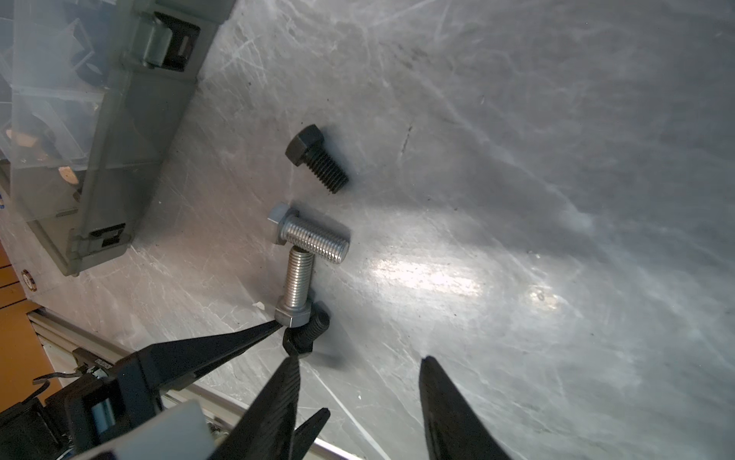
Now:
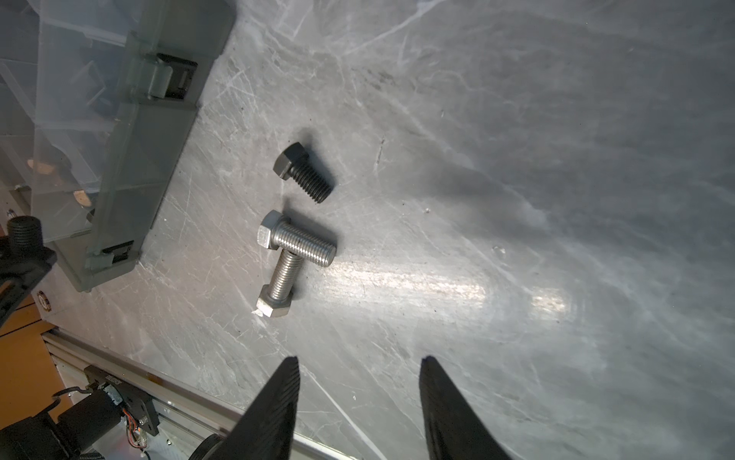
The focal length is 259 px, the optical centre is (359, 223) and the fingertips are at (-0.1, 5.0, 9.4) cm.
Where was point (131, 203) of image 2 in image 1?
[123, 183]
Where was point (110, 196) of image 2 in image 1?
[99, 175]
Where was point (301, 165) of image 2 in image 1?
[316, 150]
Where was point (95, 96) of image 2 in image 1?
[81, 61]
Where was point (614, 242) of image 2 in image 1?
[668, 254]
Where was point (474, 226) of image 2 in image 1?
[508, 227]
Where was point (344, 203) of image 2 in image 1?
[361, 194]
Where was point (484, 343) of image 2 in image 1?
[507, 351]
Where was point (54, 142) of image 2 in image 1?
[35, 111]
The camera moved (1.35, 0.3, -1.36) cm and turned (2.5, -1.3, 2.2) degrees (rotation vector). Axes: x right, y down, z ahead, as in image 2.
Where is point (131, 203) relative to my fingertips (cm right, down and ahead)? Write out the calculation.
In image 1: (123, 183)
Lens distortion: small
With the camera's turn undone = (123, 183) rotated by (-2.5, 1.3, -2.2) degrees = (134, 204)
Parallax in x = 134 - 131 = 3 px, too small to triangulate
Estimated depth ~ 21.4 cm
Right of the camera ~ -18.9 cm
Down from the camera ~ -1.5 cm
From the fingertips = (right, down, depth) - fingertips = (-18.9, -1.5, 21.4) - (-0.1, 5.0, 9.4) = (-18.8, -6.5, 12.0) cm
Between the fingers? no
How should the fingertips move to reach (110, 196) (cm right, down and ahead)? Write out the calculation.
In image 1: (99, 175)
Lens distortion: small
With the camera's turn undone = (99, 175) rotated by (-2.5, 1.3, -2.2) degrees = (111, 197)
Parallax in x = 111 - 110 = 1 px, too small to triangulate
Estimated depth ~ 19.1 cm
Right of the camera ~ -18.5 cm
Down from the camera ~ -1.8 cm
From the fingertips = (right, down, depth) - fingertips = (-18.5, -1.8, 19.1) - (-0.1, 5.0, 9.4) = (-18.4, -6.8, 9.7) cm
Between the fingers? no
